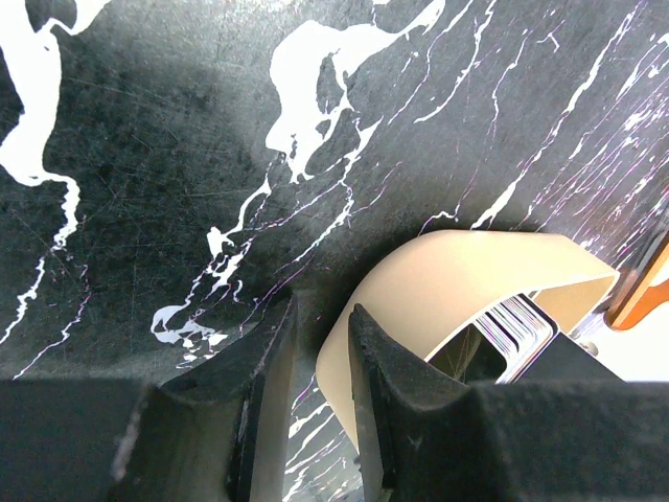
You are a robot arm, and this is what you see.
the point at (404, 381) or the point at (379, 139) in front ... point at (404, 381)
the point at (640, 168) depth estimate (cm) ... 27.5
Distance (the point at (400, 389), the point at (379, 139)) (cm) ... 7.6
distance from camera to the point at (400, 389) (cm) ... 6.8
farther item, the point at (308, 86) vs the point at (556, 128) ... point at (556, 128)
